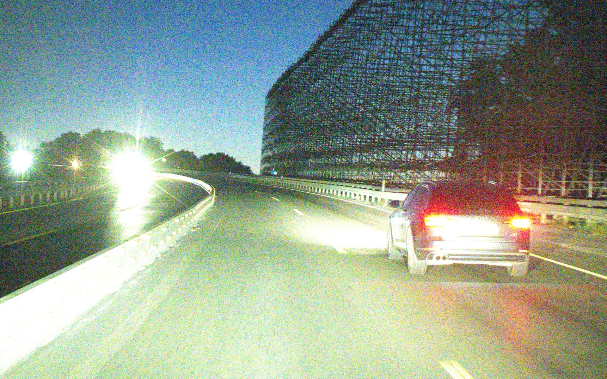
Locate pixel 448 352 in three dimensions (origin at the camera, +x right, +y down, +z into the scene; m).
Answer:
(1.30, 1.47, 9.59)

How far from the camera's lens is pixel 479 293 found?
572 inches

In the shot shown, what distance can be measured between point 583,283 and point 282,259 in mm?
5498

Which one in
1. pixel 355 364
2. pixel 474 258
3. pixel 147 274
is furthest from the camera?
pixel 147 274

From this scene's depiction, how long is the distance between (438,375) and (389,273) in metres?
8.60

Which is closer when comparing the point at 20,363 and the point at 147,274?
the point at 20,363

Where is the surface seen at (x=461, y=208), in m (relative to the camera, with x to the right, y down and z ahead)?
(2.19, 0.31, 14.86)

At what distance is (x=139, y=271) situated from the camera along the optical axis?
1529cm

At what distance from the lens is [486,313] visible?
12.5 m

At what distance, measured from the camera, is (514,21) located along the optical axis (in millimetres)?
47609

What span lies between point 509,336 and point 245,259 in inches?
358

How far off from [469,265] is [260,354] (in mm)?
6010

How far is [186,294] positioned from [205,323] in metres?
2.52

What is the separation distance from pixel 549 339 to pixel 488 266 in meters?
4.11

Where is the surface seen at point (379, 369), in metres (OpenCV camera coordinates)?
(0.63, 1.47, 8.69)

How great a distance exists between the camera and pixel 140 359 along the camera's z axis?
8980mm

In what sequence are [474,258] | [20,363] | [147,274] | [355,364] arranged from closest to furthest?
1. [20,363]
2. [355,364]
3. [474,258]
4. [147,274]

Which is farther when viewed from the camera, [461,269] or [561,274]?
[561,274]

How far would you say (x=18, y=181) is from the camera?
3991 centimetres

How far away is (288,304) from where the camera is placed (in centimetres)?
1274

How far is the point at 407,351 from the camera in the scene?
372 inches

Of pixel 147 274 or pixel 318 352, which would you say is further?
pixel 147 274

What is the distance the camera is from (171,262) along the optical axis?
18.1 metres
